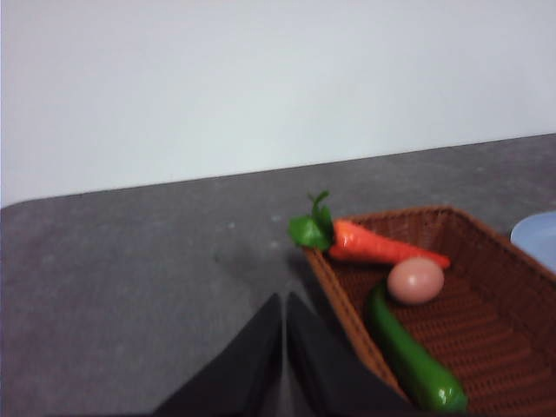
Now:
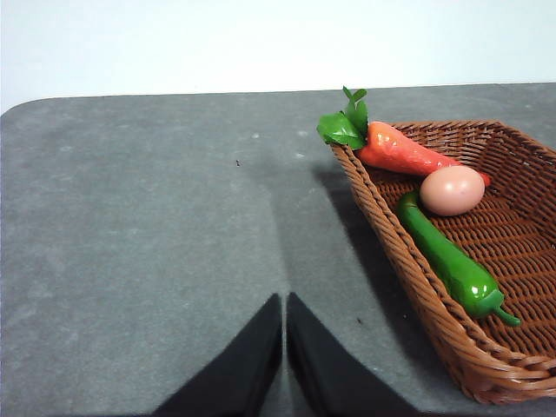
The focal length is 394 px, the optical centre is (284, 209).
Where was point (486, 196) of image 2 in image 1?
[448, 277]
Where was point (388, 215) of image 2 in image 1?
[357, 327]
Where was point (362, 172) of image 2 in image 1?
[331, 276]
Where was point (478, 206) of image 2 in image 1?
[441, 291]
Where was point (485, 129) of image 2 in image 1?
[439, 214]
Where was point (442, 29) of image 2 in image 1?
[394, 106]
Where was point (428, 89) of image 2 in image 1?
[388, 159]
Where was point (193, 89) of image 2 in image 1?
[169, 178]
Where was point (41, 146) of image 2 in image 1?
[23, 258]
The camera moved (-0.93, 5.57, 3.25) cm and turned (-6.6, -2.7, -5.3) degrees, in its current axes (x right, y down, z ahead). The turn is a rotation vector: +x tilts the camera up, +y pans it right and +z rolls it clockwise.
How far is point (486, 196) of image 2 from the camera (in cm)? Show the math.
Match in image 1: (448, 277)
Lens distortion: small
With the camera's turn undone = (448, 277) rotated by (6.6, 2.7, 5.3) degrees = (462, 248)
Disparity in y = 248 - 196 = 52 px
Pixels from centre = 248 - 209 = 39 px
Depth = (focal length * move down - pixels from centre * move ahead) / disparity = (394 * 5.57 - 39 * 3.25) / 52 = (2194.58 - 126.75) / 52 = 2067.83 / 52 = 39.8 cm
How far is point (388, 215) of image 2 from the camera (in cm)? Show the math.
Match in image 1: (357, 327)
Lens distortion: small
With the camera's turn undone = (357, 327) rotated by (6.6, 2.7, 5.3) degrees = (365, 287)
Disparity in y = 287 - 215 = 72 px
Pixels from centre = 287 - 209 = 78 px
Depth = (focal length * move down - pixels from centre * move ahead) / disparity = (394 * 5.57 - 78 * 3.25) / 72 = (2194.58 - 253.5) / 72 = 1941.08 / 72 = 27.0 cm
